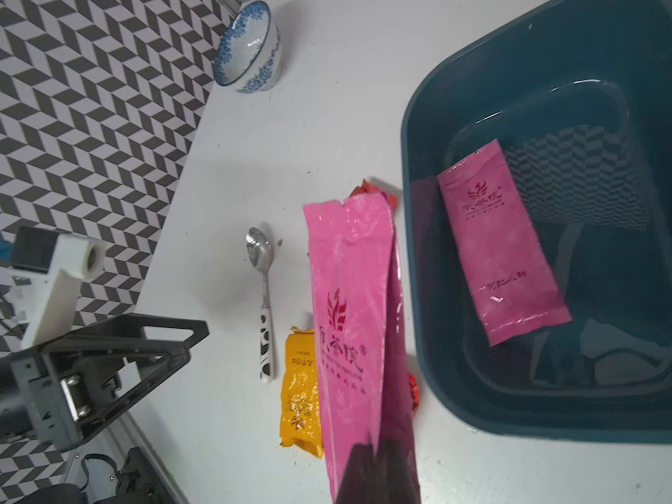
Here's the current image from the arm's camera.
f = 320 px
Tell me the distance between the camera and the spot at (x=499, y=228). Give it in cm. 22.7 centimeters.
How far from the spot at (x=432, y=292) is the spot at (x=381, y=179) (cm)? 14.8 centimeters.
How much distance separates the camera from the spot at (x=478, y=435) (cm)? 22.2 centimeters.
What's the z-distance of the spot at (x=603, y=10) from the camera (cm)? 20.2 centimeters.
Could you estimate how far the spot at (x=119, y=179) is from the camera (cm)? 59.2 centimeters.
